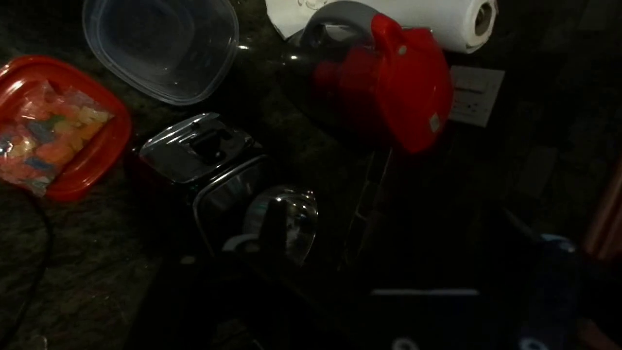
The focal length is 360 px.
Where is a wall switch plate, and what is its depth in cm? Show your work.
Pixel: (476, 80)
Endpoints: (472, 124), (478, 68)
Size in the image = sqrt((478 - 472)^2 + (124 - 68)^2) = 56 px
True size: about 11.4 cm
Distance = focal length * true size / size in the image = 360 * 11.4 / 56 = 73.3 cm
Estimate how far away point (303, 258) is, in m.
0.496
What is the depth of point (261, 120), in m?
0.669
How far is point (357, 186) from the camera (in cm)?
92.3
